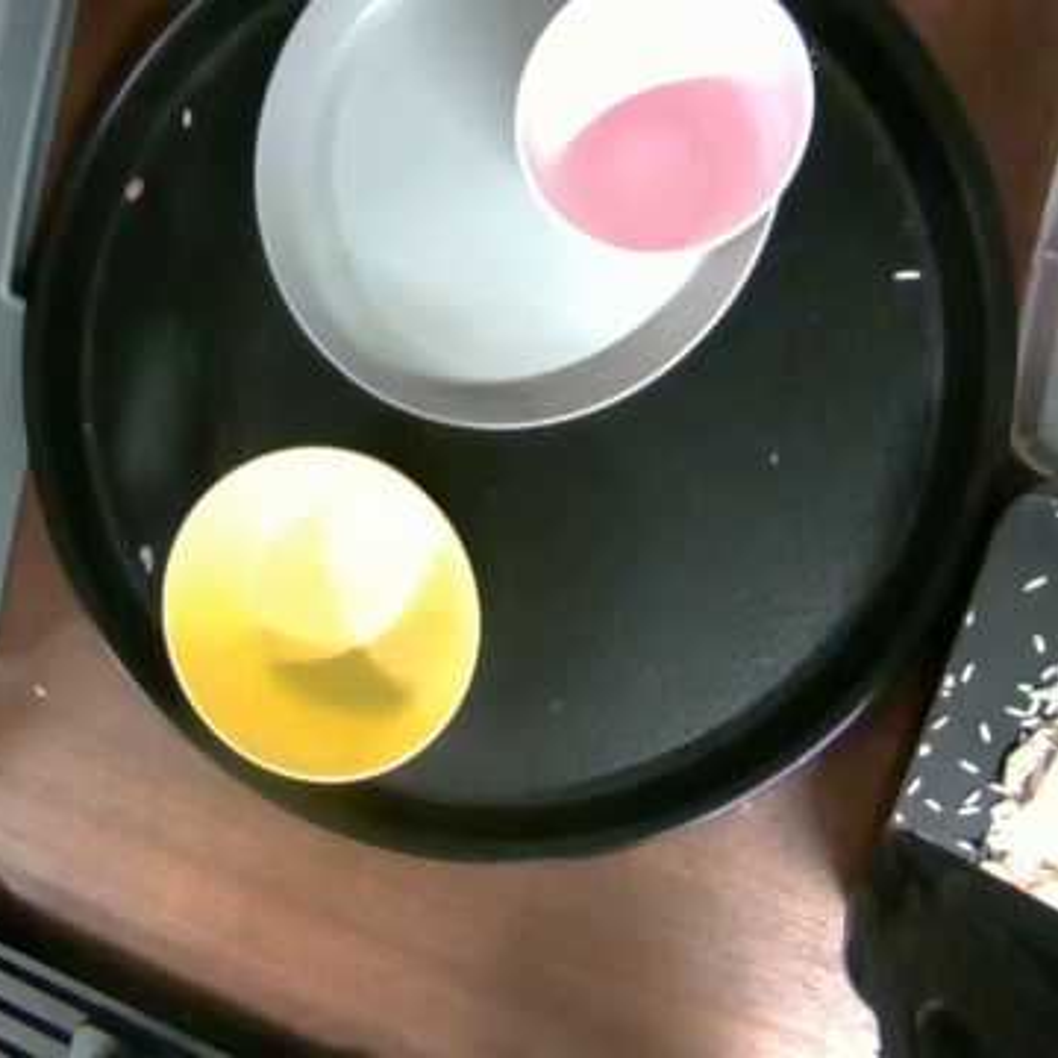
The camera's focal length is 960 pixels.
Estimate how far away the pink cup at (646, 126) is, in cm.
25.1
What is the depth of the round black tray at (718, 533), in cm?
35.8
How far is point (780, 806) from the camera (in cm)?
35.2
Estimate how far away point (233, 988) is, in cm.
42.5
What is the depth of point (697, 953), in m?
0.37
